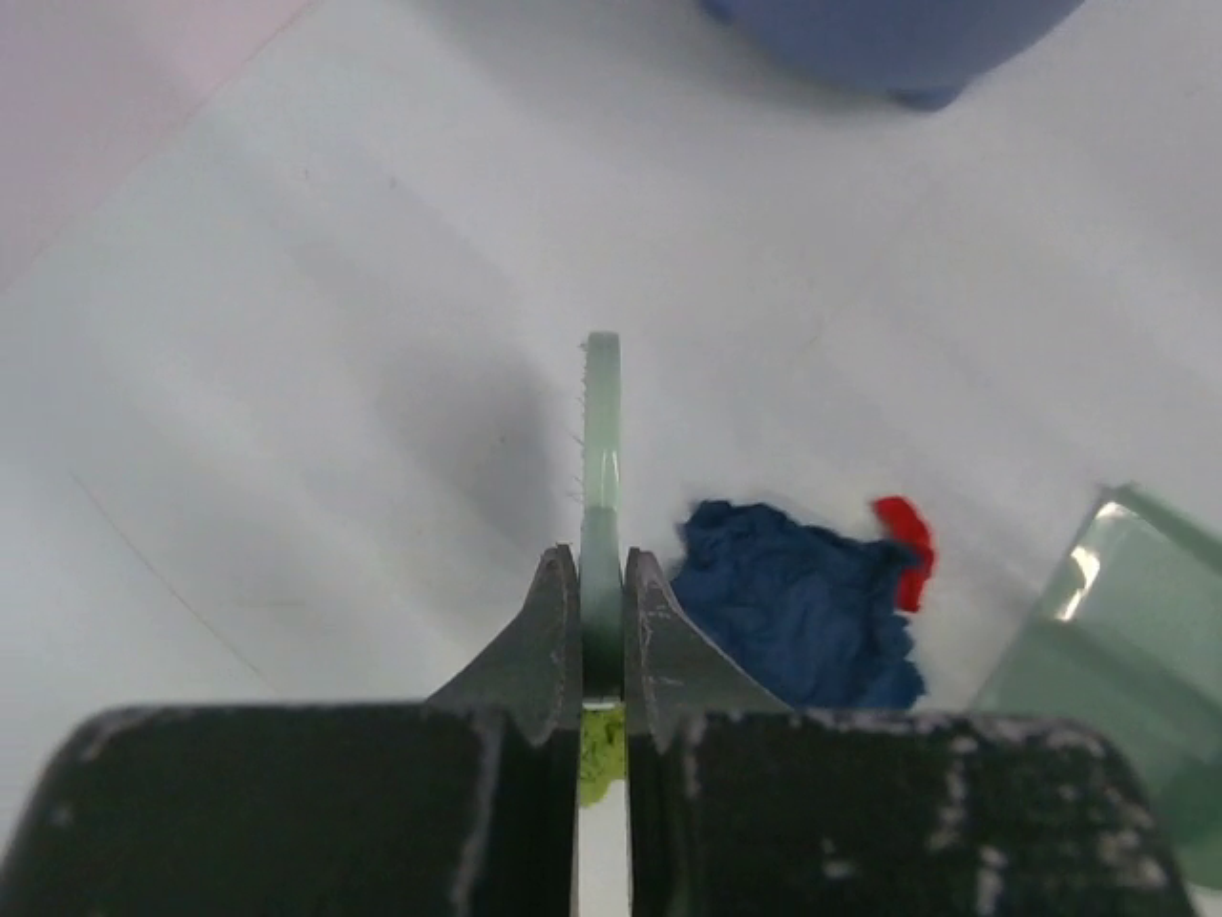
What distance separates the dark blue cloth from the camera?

0.343 m

